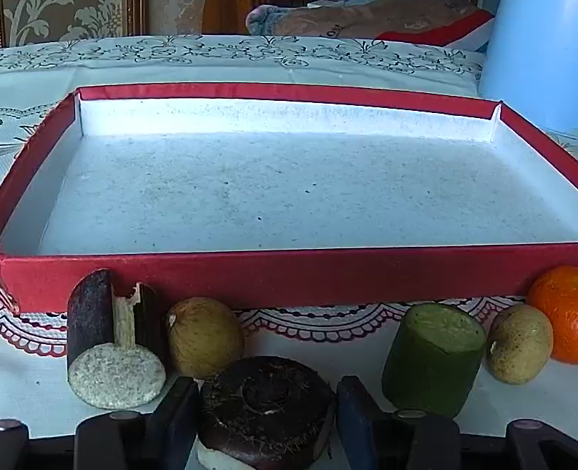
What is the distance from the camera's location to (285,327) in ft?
0.69

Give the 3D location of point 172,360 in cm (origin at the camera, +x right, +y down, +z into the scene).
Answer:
(-3.9, 4.2, 17.2)

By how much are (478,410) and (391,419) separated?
3.68 inches

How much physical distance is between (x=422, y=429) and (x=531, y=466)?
24mm

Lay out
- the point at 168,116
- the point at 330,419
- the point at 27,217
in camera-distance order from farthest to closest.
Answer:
the point at 168,116 → the point at 27,217 → the point at 330,419

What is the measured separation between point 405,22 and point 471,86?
3.043ft

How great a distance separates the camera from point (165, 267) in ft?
0.61

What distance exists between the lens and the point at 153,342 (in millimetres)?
164

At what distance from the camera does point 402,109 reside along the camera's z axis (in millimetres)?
380

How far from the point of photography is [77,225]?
0.25 meters

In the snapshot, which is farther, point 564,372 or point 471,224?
point 471,224

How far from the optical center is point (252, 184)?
0.993 ft

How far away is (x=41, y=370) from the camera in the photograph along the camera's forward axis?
17.5 cm

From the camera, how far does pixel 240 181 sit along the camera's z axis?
1.004ft

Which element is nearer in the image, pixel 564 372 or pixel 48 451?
pixel 48 451

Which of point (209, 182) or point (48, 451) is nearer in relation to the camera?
point (48, 451)

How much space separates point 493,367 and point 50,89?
0.42 metres

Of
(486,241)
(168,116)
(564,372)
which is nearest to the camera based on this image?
(564,372)

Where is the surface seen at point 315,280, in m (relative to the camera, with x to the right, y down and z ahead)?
(0.010, 0.017, 0.208)

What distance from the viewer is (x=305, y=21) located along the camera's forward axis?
1.15 meters

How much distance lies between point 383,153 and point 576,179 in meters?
0.13

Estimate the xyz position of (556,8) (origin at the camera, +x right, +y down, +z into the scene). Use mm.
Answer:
(251, -214, 427)

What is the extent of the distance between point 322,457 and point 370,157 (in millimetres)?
228
